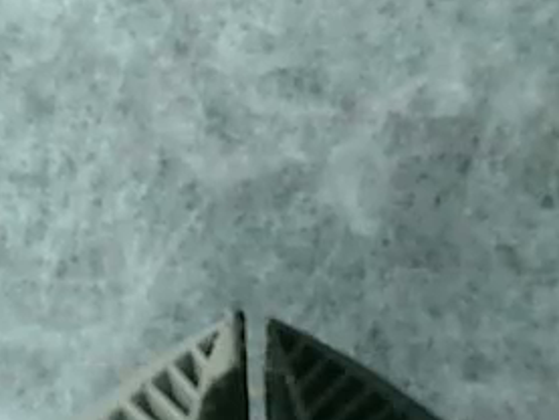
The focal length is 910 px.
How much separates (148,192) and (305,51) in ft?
0.089

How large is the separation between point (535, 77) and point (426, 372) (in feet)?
0.137

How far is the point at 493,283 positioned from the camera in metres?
0.120

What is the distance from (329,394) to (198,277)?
2.4 cm

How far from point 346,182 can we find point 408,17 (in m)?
0.023

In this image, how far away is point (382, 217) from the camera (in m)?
0.119

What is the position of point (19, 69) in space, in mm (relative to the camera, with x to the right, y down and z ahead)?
(-32, -17, 117)

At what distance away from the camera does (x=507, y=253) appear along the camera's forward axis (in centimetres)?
12.0

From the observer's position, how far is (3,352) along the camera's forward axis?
121 mm

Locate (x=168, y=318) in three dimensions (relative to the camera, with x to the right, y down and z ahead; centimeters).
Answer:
(-1.5, 1.4, 12.1)

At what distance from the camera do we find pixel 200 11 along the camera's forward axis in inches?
4.56

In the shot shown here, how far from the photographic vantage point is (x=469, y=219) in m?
0.119

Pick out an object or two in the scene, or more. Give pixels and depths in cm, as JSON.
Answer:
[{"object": "carpet", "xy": [505, 57], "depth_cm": 11.6}]

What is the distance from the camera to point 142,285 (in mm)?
120

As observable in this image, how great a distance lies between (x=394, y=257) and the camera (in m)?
0.120
